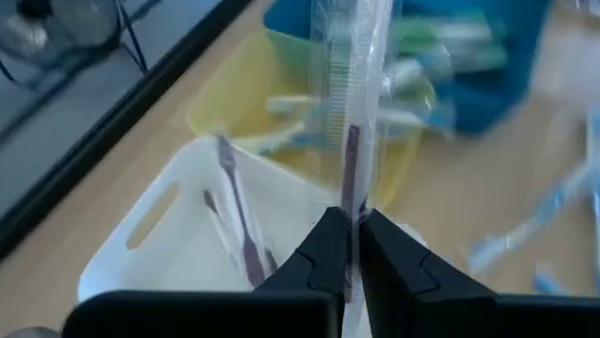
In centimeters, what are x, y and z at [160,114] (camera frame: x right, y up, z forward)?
(-15.1, 5.9, 38.0)

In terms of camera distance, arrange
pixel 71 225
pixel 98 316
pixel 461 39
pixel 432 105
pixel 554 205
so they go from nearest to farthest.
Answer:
pixel 98 316
pixel 432 105
pixel 554 205
pixel 71 225
pixel 461 39

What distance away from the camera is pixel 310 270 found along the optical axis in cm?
6.6

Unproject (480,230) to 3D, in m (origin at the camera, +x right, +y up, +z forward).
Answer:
(0.156, -0.054, 0.291)

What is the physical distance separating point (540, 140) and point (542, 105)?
0.046m

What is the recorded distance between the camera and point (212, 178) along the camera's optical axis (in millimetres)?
275

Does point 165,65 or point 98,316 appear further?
point 165,65

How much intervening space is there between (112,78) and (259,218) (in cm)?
156.6

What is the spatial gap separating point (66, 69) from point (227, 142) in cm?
170.9

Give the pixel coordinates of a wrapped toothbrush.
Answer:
(349, 86)

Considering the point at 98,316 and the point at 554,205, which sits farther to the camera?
the point at 554,205

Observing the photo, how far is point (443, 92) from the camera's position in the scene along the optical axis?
0.951 feet

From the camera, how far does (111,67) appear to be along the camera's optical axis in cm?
160.1

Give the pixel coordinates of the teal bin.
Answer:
(522,34)

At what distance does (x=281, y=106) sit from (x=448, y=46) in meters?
0.197

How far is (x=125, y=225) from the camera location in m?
0.240

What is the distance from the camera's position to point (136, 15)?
5.764 feet

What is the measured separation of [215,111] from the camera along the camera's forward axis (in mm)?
326

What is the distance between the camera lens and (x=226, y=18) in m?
0.432
